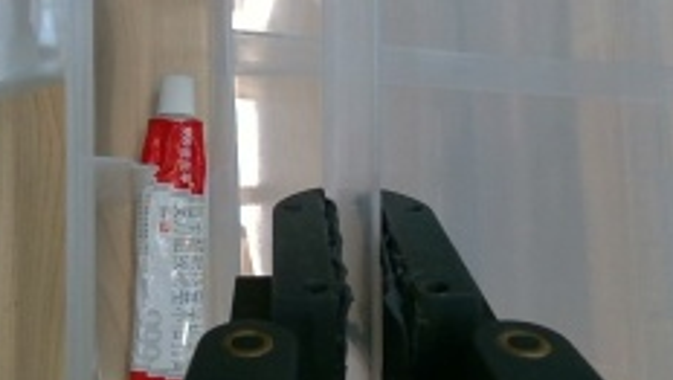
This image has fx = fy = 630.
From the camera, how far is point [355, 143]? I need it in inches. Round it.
Roughly 5 in.

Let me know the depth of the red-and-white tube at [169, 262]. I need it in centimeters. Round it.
I'd estimate 25 cm.

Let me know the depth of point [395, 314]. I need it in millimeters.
Close to 83 mm.

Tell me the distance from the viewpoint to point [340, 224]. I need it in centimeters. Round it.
That's 11 cm.

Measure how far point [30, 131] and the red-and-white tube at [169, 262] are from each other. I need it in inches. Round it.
Just about 3 in.

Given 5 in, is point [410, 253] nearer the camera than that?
Yep.

